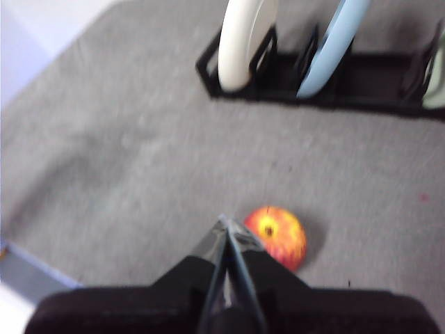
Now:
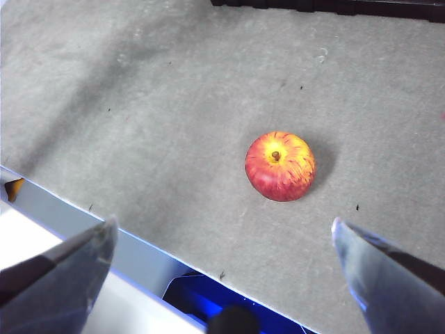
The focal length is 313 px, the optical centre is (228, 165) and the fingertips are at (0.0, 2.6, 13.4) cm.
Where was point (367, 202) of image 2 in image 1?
[358, 278]
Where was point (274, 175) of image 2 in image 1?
[267, 249]
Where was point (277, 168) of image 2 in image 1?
[270, 242]
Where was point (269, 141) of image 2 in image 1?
[262, 216]
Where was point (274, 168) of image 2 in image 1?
[267, 241]
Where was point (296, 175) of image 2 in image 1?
[289, 250]
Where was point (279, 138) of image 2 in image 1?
[271, 214]
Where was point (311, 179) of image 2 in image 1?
[303, 254]
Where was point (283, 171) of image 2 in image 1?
[276, 245]
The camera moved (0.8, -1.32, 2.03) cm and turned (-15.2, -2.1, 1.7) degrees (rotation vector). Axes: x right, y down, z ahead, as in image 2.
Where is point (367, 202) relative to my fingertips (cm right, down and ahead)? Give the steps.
Match in image 1: (358, 278)
Lens distortion: small
Corrected for the turn = (358, 278) rotated by (15.2, 2.1, -1.7) degrees = (366, 188)
Parallax in y = 188 - 202 = -14 px
Pixels from centre = 188 - 165 = 23 px
Depth = (focal length * move down - pixels from centre * move ahead) / parallax = (313 * (-1.32) - 23 * 2.03) / (-14) = (-413.16 - 46.69) / (-14) = -459.85 / (-14) = 32.8 cm
Right of the camera = (x - centre x) * depth / focal length = (367 - 228) * 32.8 / 313 = 14.6 cm
Down from the camera = (y - centre y) * depth / focal length = (202 - 165) * 32.8 / 313 = 3.9 cm
Offset = (right, down, depth) - fingertips = (14.6, 3.9, 32.8) - (0.0, 2.6, 13.4) = (14.6, 1.3, 19.4) cm
Between the fingers? no
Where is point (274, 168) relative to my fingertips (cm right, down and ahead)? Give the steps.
Match in image 1: (267, 241)
Lens distortion: small, but the parallax is too slight for a reliable depth
Estimated depth: about 30.5 cm
Right of the camera = (x - centre x) * depth / focal length = (274 - 228) * 30.5 / 313 = 4.5 cm
Down from the camera = (y - centre y) * depth / focal length = (168 - 165) * 30.5 / 313 = 0.3 cm
Offset = (right, down, depth) - fingertips = (4.5, 0.3, 30.5) - (0.0, 2.6, 13.4) = (4.5, -2.3, 17.1) cm
Between the fingers? no
